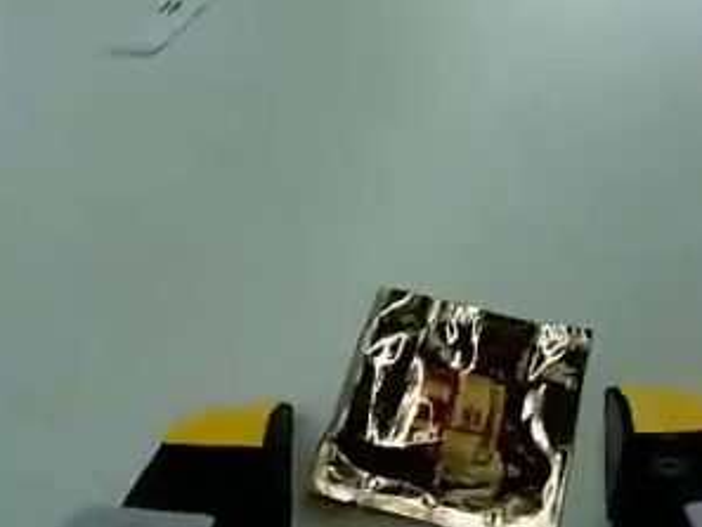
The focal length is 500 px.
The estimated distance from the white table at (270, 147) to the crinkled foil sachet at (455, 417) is 11.9 centimeters.
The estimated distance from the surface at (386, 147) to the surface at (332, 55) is 6.6 centimeters.
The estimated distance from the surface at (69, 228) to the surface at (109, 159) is 3.7 centimeters.
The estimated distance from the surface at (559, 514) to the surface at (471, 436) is 3.1 centimeters.
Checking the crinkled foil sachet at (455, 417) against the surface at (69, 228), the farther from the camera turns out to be the surface at (69, 228).
